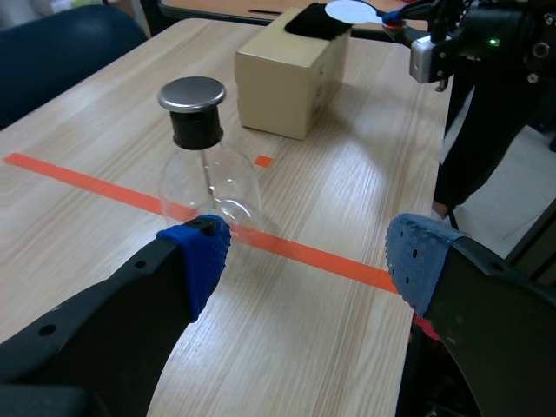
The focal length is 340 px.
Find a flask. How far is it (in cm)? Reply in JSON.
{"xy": [208, 178], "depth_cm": 28.9}
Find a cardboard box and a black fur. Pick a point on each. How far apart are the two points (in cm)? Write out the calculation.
Cardboard box: pixel (291, 74), depth: about 39.4 cm
Black fur: pixel (317, 19), depth: about 43.7 cm
Difference across the image: about 9.6 cm
Depth difference = 43.7 - 39.4 = 4.3 cm
Total distance = sqrt(difference across the image^2 + depth difference^2) = sqrt(9.6^2 + 4.3^2) = 10.5 cm
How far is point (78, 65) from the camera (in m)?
0.61
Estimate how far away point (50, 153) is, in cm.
45.1
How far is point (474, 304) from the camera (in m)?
0.09
